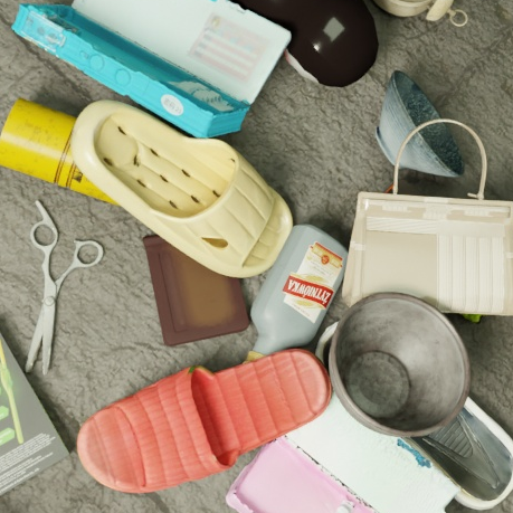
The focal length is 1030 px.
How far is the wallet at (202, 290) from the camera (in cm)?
105.1
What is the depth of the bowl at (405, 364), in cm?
100.5
